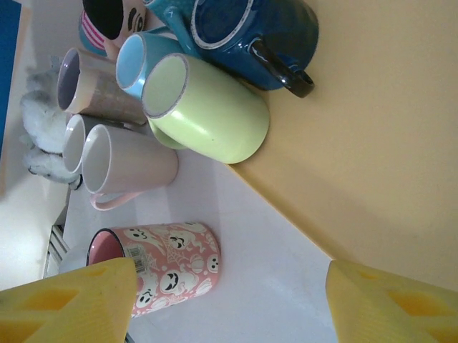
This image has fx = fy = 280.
The green mug at pixel 199,110 has a width of 2.9 inches.
The vector from the green mug at pixel 199,110 to the yellow tray at pixel 355,162 has a length of 5.2 inches.
Taking its longest dimension, the green mug at pixel 199,110 measures about 4.8 inches.
